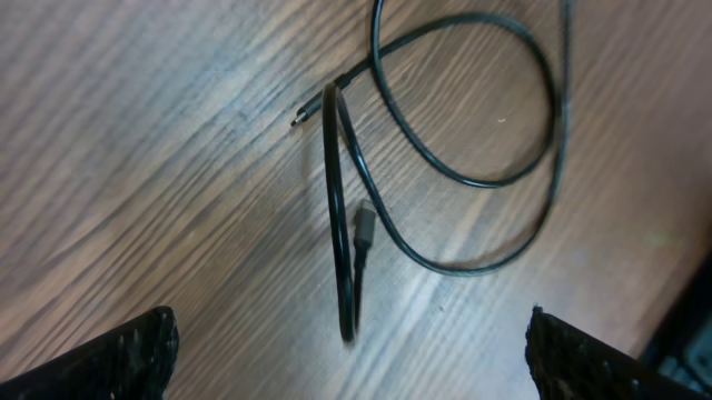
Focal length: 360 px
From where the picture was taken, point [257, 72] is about 19 cm away.
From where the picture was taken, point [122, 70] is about 18 cm away.
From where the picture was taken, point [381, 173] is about 22 cm away.
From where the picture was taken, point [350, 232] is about 22 cm away.
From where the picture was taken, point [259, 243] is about 20 cm away.
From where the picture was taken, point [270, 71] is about 20 cm away.
